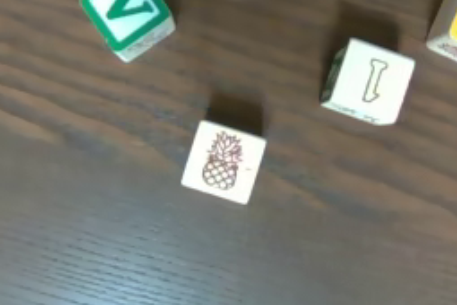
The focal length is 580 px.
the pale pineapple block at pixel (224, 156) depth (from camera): 25.2 centimetres.
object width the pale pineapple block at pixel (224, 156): 3.0 centimetres.
